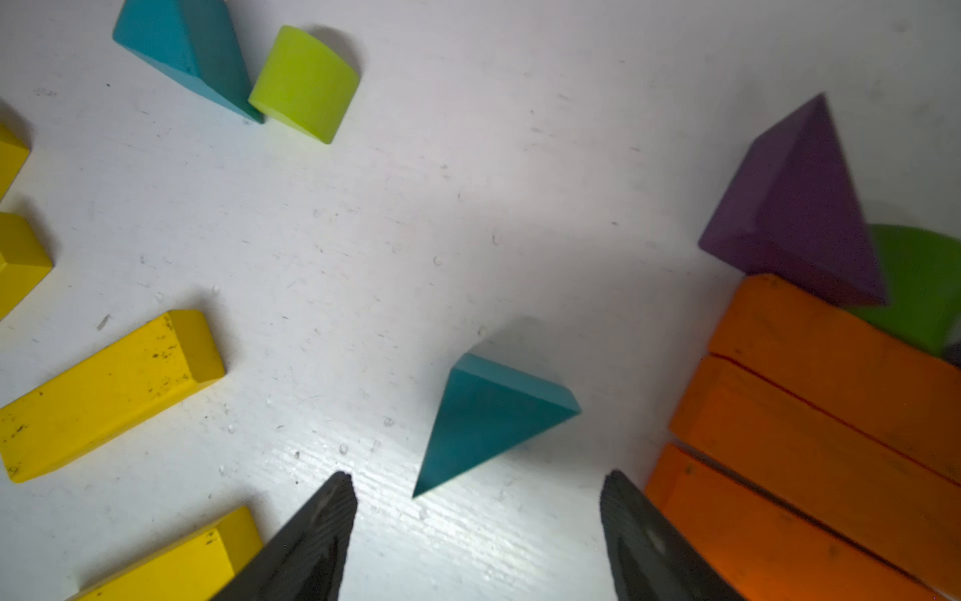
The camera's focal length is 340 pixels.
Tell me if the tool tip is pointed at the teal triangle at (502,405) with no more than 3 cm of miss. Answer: Yep.
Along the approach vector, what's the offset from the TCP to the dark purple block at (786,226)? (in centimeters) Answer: 3 cm.
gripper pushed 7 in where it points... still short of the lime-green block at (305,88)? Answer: Nope.
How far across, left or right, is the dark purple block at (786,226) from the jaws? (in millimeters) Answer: 89 mm right.
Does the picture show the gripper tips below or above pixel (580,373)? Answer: Below.
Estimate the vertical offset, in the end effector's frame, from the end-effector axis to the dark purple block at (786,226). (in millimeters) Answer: 61 mm up.
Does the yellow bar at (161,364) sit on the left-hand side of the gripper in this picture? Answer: Yep.
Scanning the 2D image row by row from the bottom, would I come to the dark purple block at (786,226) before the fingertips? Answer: Nope.
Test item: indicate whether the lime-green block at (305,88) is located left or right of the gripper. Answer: Left.
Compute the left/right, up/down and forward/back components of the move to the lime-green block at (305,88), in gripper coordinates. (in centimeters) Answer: 7 cm left; 10 cm up; 8 cm forward.
